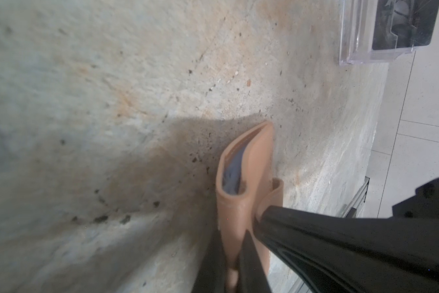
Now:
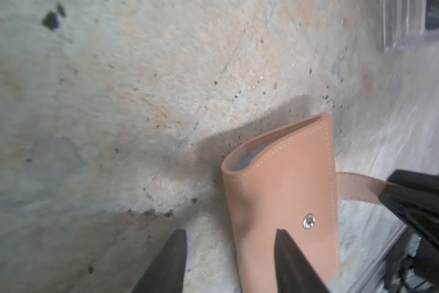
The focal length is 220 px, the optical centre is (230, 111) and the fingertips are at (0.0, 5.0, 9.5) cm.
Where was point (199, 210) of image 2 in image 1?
[161, 214]
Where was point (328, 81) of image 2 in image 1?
[294, 84]
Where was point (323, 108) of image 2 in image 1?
[288, 110]
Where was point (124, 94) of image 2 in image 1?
[79, 70]
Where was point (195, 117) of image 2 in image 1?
[164, 108]
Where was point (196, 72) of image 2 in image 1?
[169, 56]
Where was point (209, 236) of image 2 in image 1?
[169, 244]
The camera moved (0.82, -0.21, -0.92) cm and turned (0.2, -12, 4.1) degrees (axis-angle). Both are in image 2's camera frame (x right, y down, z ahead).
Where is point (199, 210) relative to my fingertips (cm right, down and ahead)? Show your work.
Same point in image 1: (161, 214)
Lens distortion: small
With the camera's turn undone = (161, 214) rotated by (-0.2, 12, -4.1) degrees = (216, 214)
Disparity in x = 216 - 199 = 17 px
Pixels from centre = 216 - 230 = -14 px
Depth = (focal length * move right - pixels from centre * move ahead) / disparity = (220 * 0.82 - (-14) * (-0.92)) / 17 = (180.4 - 12.88) / 17 = 167.52 / 17 = 9.9 cm
Right of the camera: about -1.4 cm
Down from the camera: about 4.1 cm
From the fingertips = (right, down, depth) - fingertips = (-1.4, 4.1, 9.9) - (0.0, 5.0, 9.5) = (-1.4, -0.9, 0.4) cm
Between the fingers? maybe
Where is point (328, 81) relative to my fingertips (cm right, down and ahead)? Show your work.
Same point in image 1: (294, 84)
Lens distortion: small
With the camera's turn undone = (294, 84) rotated by (-0.2, 12, -4.1) degrees = (346, 76)
Disparity in x = 346 - 328 = 18 px
Pixels from centre = 346 - 230 = 116 px
Depth = (focal length * move right - pixels from centre * move ahead) / disparity = (220 * 0.82 - 116 * (-0.92)) / 18 = (180.4 - (-106.72)) / 18 = 287.12 / 18 = 16.0 cm
Right of the camera = (x - centre x) * depth / focal length = (328 - 230) * 16.0 / 220 = 7.1 cm
Down from the camera = (y - centre y) * depth / focal length = (81 - 111) * 16.0 / 220 = -2.2 cm
From the fingertips = (right, down, depth) - fingertips = (7.1, -2.2, 16.0) - (0.0, 5.0, 9.5) = (7.1, -7.2, 6.5) cm
Between the fingers? no
